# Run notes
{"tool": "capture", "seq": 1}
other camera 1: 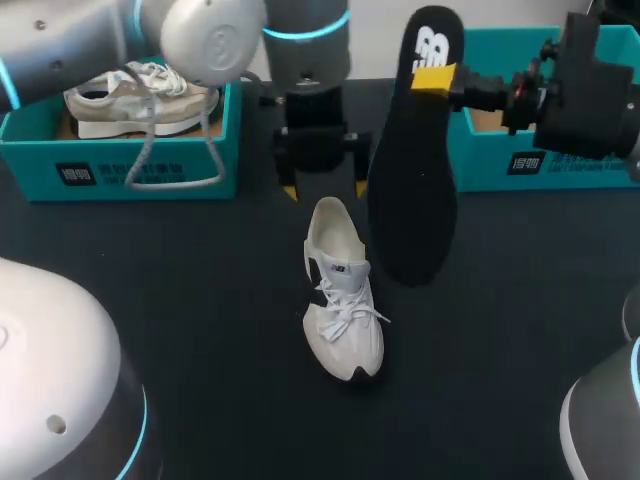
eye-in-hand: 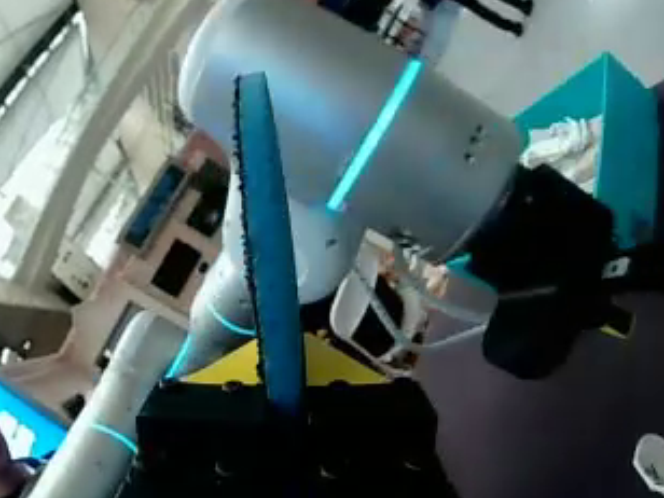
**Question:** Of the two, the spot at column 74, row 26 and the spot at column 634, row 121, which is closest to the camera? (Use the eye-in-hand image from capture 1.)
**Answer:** the spot at column 634, row 121

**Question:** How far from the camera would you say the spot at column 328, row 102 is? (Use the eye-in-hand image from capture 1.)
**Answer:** approx. 21.1 cm

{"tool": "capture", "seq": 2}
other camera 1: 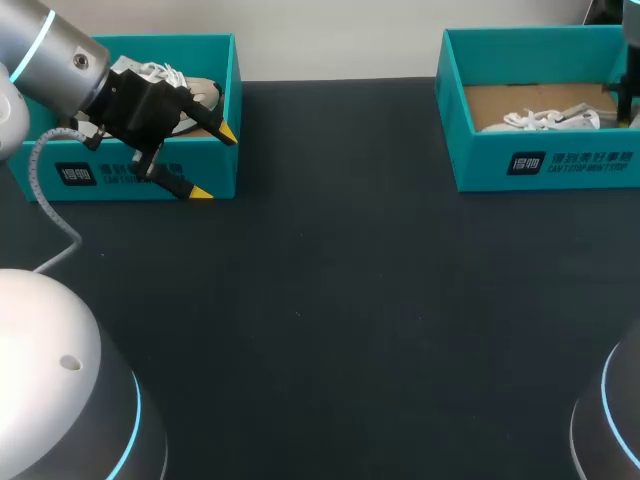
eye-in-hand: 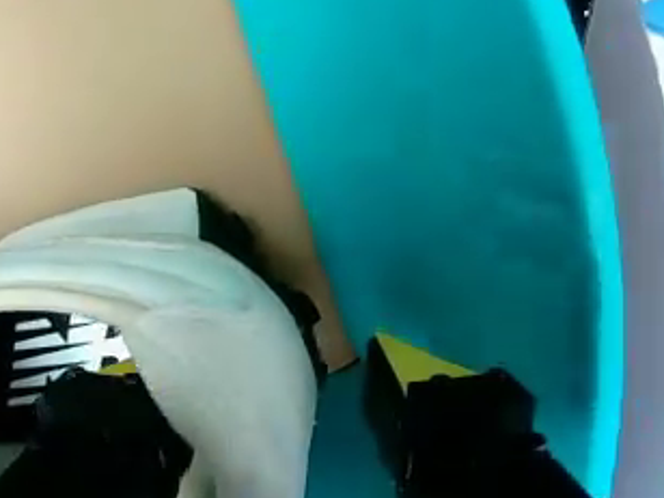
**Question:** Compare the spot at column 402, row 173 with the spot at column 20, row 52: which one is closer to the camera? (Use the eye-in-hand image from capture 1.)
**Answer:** the spot at column 402, row 173

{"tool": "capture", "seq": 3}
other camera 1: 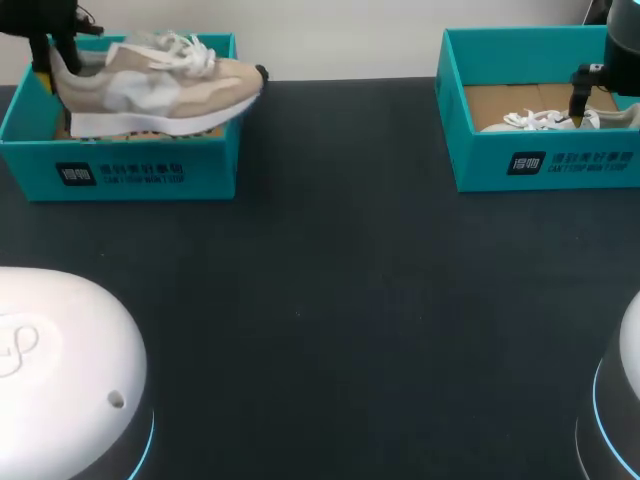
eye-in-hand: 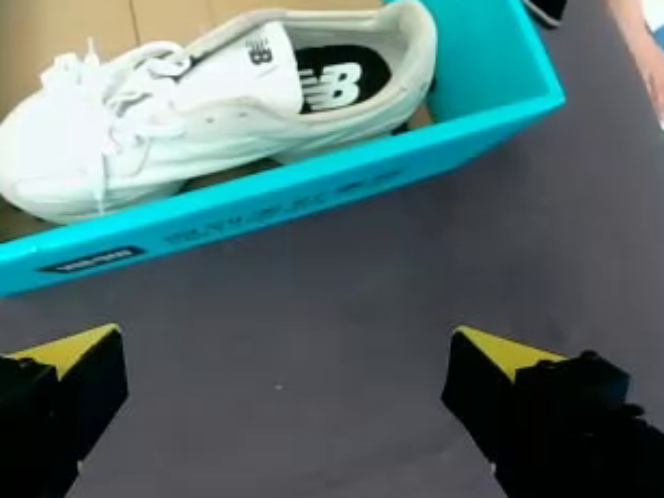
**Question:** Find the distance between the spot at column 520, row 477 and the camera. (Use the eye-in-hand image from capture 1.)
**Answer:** approx. 54.7 cm

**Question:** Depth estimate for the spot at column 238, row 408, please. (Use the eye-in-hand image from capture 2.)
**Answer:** approx. 7.7 cm

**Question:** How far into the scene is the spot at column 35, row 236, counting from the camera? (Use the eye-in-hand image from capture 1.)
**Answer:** approx. 650.9 cm

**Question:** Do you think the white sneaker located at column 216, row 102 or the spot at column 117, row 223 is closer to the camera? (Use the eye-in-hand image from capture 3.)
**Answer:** the spot at column 117, row 223

